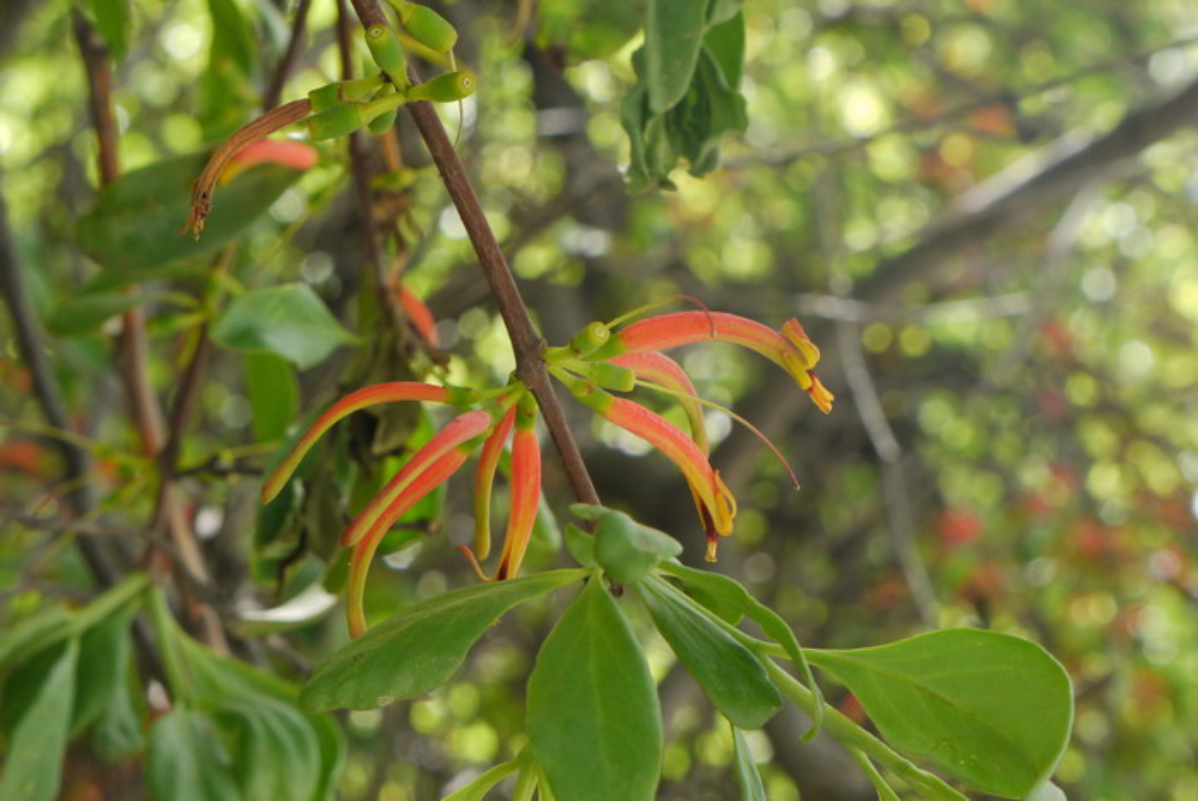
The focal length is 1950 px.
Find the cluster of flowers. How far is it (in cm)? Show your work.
Pixel: (514, 423)
Opposite edges: (267, 500), (812, 346)
Span in the image = sqrt((812 - 267)^2 + (500 - 346)^2) = 566 px
Real span: about 8.9 cm
Distance = focal length * real span / span in the image = 1950 * 8.9 / 566 = 30.7 cm
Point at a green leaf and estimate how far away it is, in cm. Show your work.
Pixel: (420, 646)
Opposite edges: (303, 704), (581, 570)
Span in the image = sqrt((581 - 303)^2 + (704 - 570)^2) = 309 px
Real span: about 4.7 cm
Distance = focal length * real span / span in the image = 1950 * 4.7 / 309 = 29.7 cm
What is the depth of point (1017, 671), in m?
0.293
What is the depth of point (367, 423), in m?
0.386
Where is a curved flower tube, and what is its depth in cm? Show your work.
Pixel: (724, 331)
Opposite edges: (611, 336), (818, 358)
Span in the image = sqrt((818 - 611)^2 + (358 - 336)^2) = 208 px
Real span: about 3.3 cm
Distance = focal length * real span / span in the image = 1950 * 3.3 / 208 = 30.9 cm
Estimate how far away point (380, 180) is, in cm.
41.1
